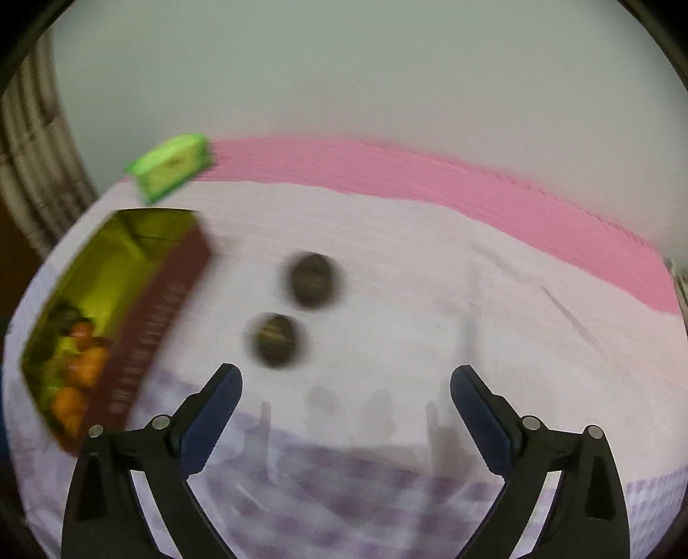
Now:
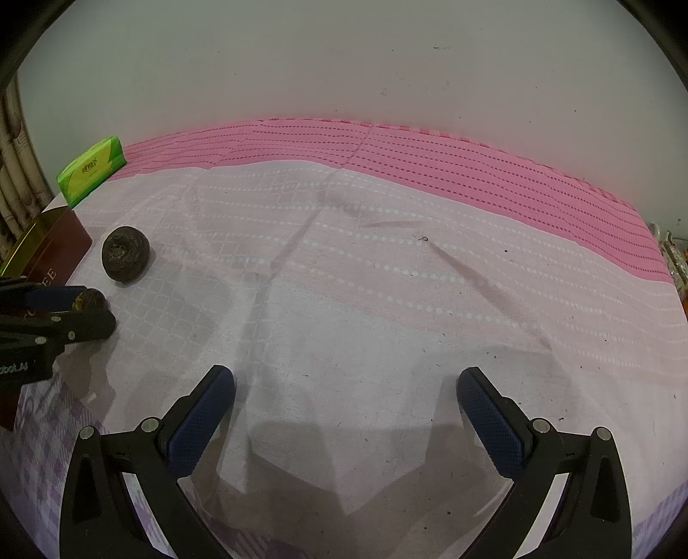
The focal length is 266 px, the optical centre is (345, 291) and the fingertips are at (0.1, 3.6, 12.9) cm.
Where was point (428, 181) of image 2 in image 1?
[531, 235]
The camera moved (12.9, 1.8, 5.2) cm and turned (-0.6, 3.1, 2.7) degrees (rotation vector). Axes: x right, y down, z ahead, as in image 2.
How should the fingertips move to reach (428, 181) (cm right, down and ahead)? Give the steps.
Match in image 1: (531, 235)
Lens distortion: too large to triangulate
Depth ~ 20.8 cm
Right of the camera ~ 7.2 cm
Down from the camera ~ -9.5 cm
Offset = (right, down, depth) - fingertips = (7.2, -9.5, 20.8) - (0.1, 3.6, 12.9) = (7.1, -13.1, 7.9) cm
Between the fingers? no
